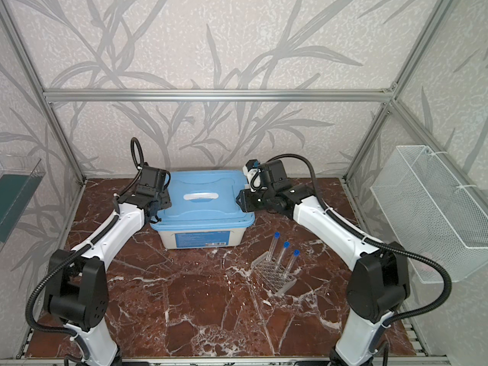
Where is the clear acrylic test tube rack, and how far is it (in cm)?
(276, 280), 90.7 cm
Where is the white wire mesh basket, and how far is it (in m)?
(446, 229), 0.636 m
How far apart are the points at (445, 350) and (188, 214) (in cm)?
82.7
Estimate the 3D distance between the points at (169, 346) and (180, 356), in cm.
4.1
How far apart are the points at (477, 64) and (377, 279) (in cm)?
65.1
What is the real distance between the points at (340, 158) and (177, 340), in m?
0.972
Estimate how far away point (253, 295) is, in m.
0.904
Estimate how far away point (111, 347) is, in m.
0.643
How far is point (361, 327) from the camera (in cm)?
55.8
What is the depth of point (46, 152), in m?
1.026
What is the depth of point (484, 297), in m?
0.685
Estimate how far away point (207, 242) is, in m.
0.981
